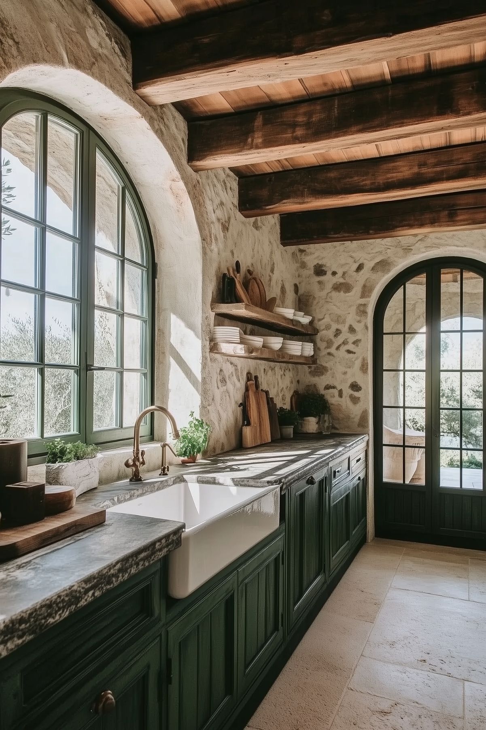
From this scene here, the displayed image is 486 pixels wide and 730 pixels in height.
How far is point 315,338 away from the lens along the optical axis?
4.95 metres

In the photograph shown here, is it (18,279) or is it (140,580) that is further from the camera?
(18,279)

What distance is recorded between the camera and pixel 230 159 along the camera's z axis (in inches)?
116

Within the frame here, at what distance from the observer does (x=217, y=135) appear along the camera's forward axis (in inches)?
115

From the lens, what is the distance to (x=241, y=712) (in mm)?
2096

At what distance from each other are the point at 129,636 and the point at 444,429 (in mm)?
3886

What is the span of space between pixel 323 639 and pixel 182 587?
69.3 inches

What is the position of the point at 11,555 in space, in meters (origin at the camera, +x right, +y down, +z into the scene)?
(-0.56, 0.46, 1.23)

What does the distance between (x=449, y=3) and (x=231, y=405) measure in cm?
246

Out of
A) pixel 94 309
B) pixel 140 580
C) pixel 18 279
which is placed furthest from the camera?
pixel 94 309

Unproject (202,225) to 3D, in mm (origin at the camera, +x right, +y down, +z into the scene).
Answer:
(-249, -847, 3096)

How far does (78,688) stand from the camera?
1.14 m

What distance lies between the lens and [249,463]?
289 cm

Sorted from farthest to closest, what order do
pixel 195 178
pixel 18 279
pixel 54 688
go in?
pixel 195 178 > pixel 18 279 > pixel 54 688

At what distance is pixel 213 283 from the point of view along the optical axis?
3.25 metres

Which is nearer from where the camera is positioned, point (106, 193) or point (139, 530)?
point (139, 530)

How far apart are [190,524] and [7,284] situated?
4.38ft

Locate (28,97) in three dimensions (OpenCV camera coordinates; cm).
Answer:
(-88, -110, 209)

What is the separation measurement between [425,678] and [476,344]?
2.87m

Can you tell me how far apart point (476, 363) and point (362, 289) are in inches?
47.1

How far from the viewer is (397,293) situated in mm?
4793

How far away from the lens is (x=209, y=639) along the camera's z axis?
1.78 meters

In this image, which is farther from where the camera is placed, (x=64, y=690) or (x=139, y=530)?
(x=139, y=530)
